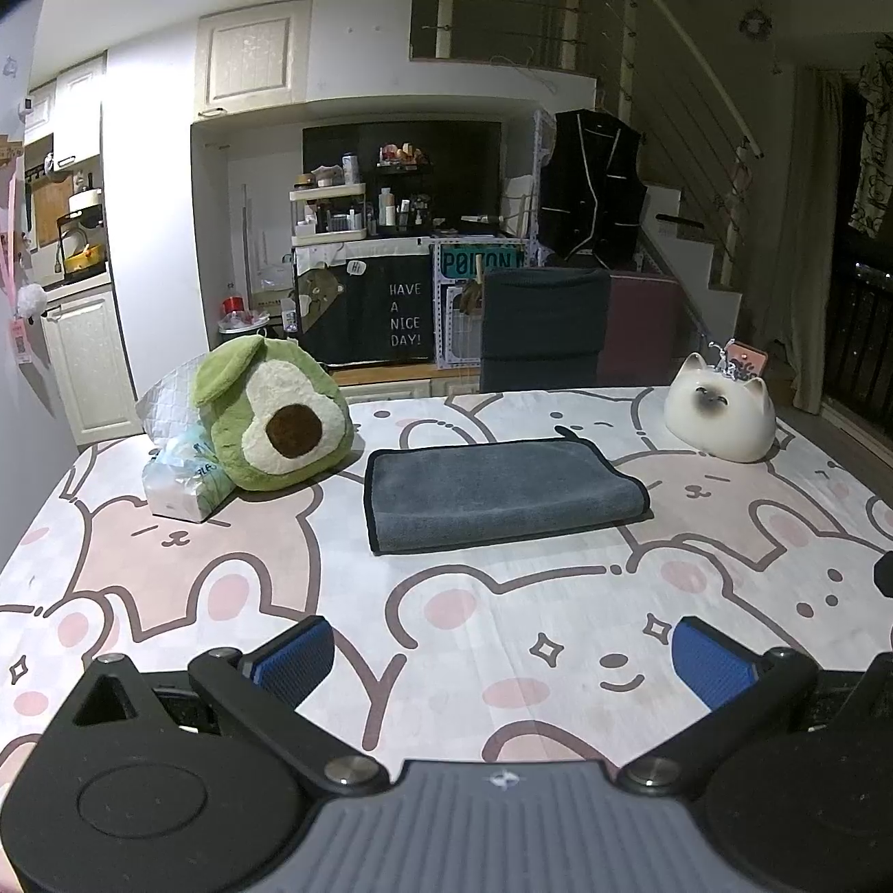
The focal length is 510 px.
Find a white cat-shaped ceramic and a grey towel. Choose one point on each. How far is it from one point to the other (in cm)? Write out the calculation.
White cat-shaped ceramic: pixel (723, 417), depth ~ 63.8 cm
Grey towel: pixel (433, 497), depth ~ 53.8 cm
Difference across the image ~ 38.4 cm
Depth difference = 63.8 - 53.8 = 10.0 cm
Straight-line distance = sqrt(difference across the image**2 + depth difference**2) = sqrt(38.4**2 + 10.0**2) = 39.7 cm
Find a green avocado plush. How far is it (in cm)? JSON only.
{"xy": [277, 420], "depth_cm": 52.7}
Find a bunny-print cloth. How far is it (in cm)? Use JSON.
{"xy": [532, 649], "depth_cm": 39.6}
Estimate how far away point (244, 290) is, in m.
2.12
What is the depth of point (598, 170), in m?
1.78
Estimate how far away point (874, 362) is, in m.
2.27
